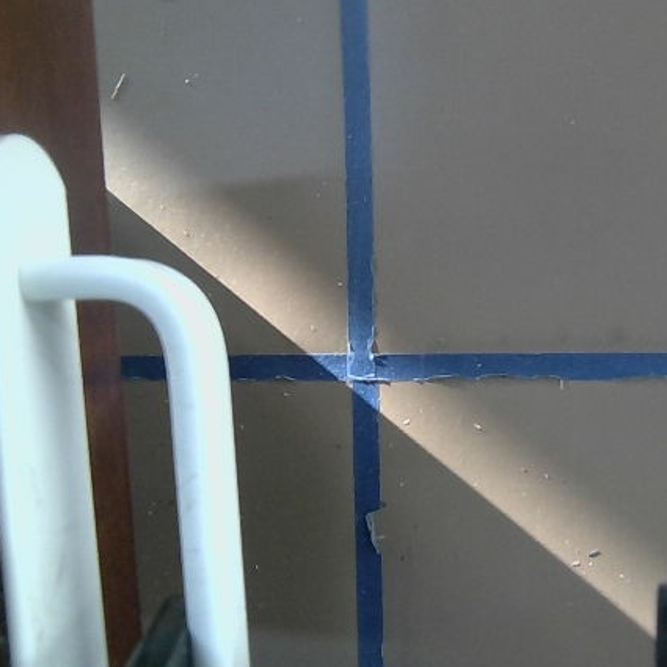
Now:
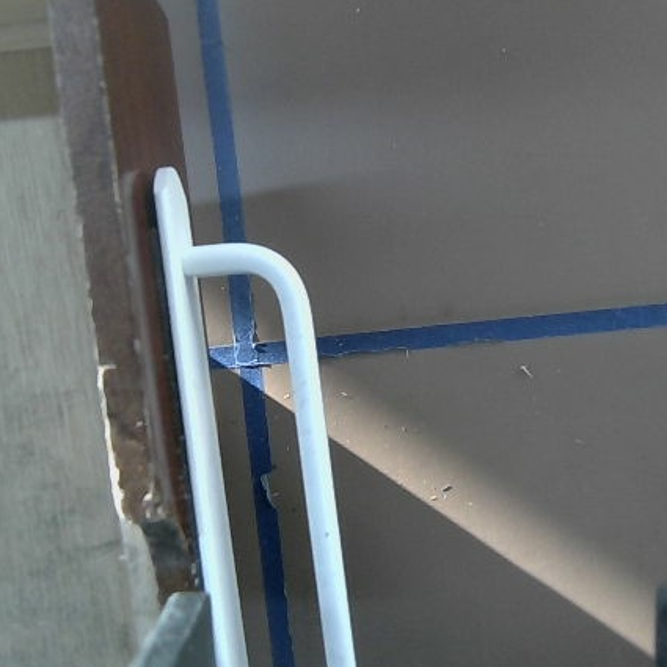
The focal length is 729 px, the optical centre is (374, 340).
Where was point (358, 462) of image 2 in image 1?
[489, 508]
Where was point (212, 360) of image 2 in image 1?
[322, 369]
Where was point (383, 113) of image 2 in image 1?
[561, 82]
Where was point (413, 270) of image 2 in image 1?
[580, 282]
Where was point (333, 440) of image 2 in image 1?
[460, 479]
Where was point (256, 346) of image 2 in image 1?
[375, 357]
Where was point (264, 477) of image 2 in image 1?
[370, 516]
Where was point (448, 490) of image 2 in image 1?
[595, 556]
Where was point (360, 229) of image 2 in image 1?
[517, 226]
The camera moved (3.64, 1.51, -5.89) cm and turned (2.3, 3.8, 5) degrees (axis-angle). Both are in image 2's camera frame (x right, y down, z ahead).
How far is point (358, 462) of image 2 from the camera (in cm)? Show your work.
Same point in image 1: (489, 508)
Lens distortion: small
With the camera's turn undone = (489, 508) rotated by (-2.3, -3.8, -5) degrees = (456, 529)
Shift in x = 456 − 358 = 98 px
Pixels from centre = 456 − 374 = 82 px
Depth = (focal length × move right − pixels from centre × move ahead) ÷ shift = (729 × 3.64 − 82 × (-5.89)) ÷ 98 = (2653.56 − (-482.98)) ÷ 98 = 3136.54 ÷ 98 = 32.0 cm
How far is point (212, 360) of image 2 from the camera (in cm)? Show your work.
Same point in image 1: (322, 369)
Lens distortion: small
With the camera's turn undone = (322, 369) rotated by (-2.3, -3.8, -5) degrees = (277, 405)
Shift in x = 277 − 212 = 65 px
Pixels from centre = 277 − 374 = -97 px
Depth = (focal length × move right − pixels from centre × move ahead) ÷ shift = (729 × 3.64 − (-97) × (-5.89)) ÷ 65 = (2653.56 − 571.33) ÷ 65 = 2082.23 ÷ 65 = 32.0 cm
